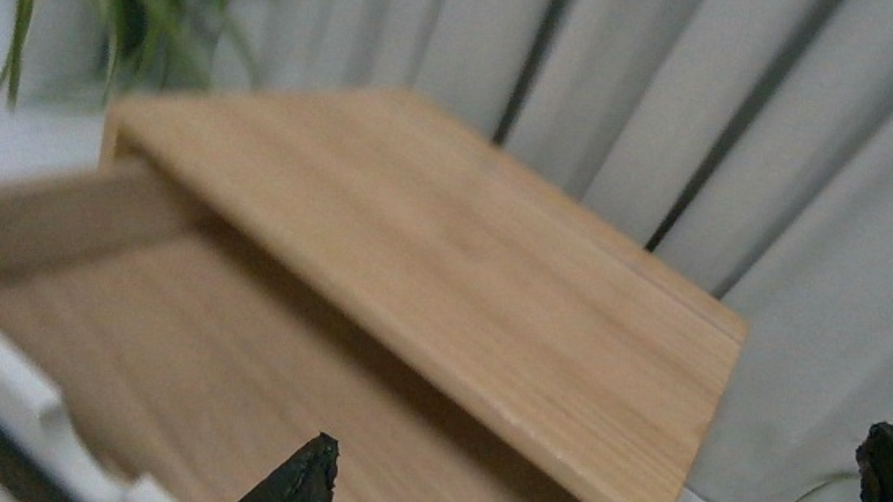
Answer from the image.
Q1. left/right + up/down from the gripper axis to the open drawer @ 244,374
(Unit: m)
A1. left: 0.156 m, down: 0.137 m

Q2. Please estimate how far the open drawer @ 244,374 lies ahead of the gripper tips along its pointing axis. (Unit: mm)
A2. roughly 202 mm

